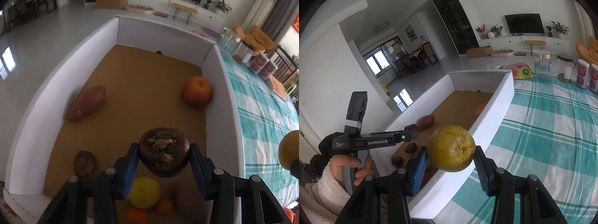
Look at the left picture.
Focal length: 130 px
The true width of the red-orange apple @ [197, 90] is 0.06 meters.
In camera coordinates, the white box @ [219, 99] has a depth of 0.24 meters.
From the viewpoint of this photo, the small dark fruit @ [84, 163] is 0.15 meters away.
